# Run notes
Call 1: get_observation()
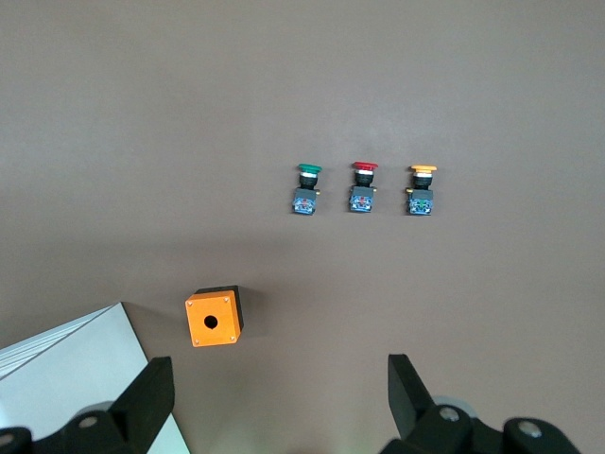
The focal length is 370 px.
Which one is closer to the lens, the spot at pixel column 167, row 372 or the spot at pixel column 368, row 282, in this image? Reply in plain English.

The spot at pixel column 167, row 372 is nearer the lens.

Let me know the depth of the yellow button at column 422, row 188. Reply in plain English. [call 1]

It's 23 in away.

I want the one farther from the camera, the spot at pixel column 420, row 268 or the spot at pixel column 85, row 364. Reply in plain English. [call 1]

The spot at pixel column 420, row 268 is more distant.

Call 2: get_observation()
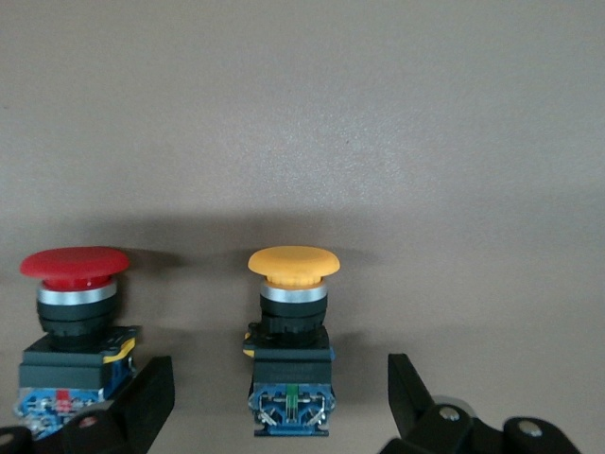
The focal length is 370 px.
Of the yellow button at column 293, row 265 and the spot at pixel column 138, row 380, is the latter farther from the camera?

Nope

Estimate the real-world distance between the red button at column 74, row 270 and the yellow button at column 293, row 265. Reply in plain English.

3 in

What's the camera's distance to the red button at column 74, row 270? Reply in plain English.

It's 6 in away.

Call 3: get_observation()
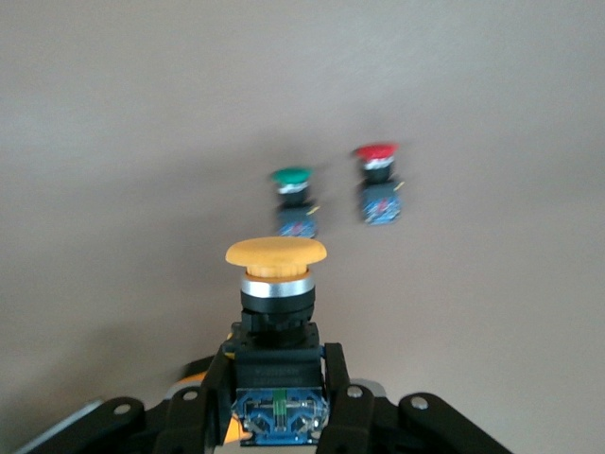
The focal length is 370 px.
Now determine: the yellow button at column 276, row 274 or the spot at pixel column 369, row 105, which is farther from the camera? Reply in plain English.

Looks like the spot at pixel column 369, row 105.

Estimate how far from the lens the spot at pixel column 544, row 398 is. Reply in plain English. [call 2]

Its depth is about 7 in.

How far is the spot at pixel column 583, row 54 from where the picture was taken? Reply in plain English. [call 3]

14 in, roughly.

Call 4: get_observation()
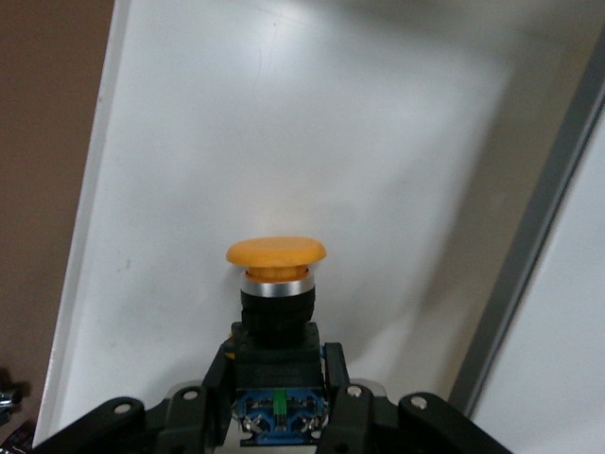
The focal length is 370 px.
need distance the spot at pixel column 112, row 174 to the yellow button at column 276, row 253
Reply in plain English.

That's roughly 4 in.

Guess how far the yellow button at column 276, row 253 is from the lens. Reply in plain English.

Depth: 5 in.

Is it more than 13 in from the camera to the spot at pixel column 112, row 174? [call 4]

Nope

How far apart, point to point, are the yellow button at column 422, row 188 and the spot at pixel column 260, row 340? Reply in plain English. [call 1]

Roughly 15 in.

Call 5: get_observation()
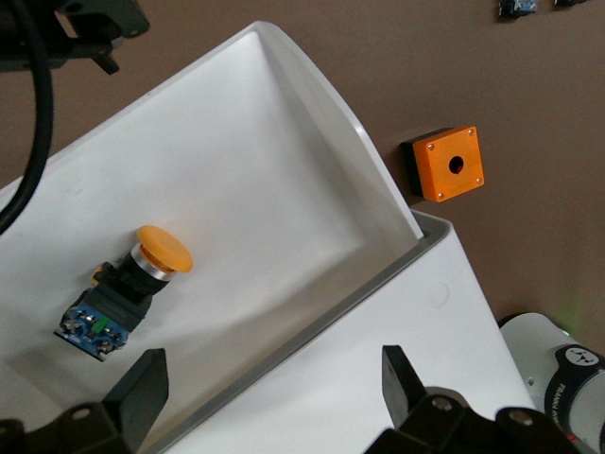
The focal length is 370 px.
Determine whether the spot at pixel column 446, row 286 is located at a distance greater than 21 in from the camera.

Nope

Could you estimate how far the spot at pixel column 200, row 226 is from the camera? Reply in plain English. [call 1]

Maybe 24 in.

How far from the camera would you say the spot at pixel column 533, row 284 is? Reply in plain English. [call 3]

Roughly 17 in from the viewpoint.

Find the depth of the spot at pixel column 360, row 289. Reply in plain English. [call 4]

Somewhere near 8 in.

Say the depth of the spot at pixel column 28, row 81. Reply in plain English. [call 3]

It's about 14 in away.

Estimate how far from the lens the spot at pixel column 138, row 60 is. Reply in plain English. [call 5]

About 16 in.

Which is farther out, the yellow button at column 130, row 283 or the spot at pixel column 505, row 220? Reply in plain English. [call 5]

Probably the spot at pixel column 505, row 220.

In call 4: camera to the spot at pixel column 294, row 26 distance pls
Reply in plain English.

The spot at pixel column 294, row 26 sits about 7 in away.

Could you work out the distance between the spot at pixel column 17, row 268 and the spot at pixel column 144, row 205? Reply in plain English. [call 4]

About 12 in.

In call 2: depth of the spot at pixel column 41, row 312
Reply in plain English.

6 in, roughly.

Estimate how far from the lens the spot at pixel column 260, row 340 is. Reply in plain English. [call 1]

Maybe 25 in.

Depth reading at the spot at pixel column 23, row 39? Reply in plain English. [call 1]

That's 23 in.

